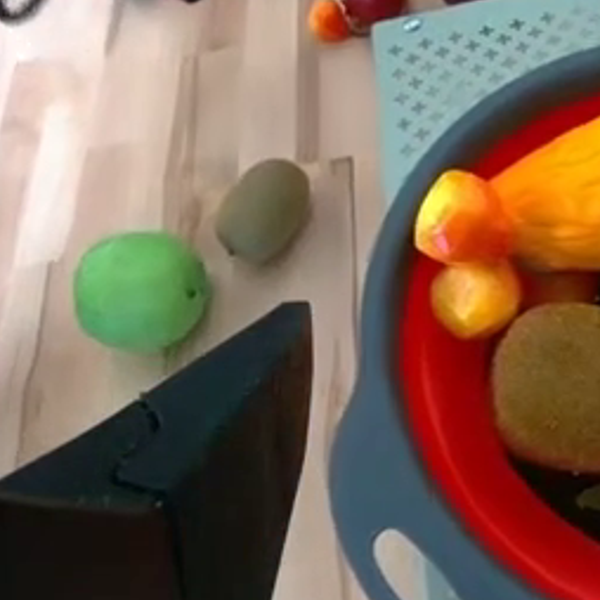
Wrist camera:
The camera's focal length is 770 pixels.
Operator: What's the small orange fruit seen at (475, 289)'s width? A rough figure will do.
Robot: Just about 3 cm.
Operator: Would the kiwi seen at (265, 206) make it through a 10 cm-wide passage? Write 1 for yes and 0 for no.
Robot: 1
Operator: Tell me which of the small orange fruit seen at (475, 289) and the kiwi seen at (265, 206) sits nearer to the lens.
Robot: The small orange fruit is nearer the lens.
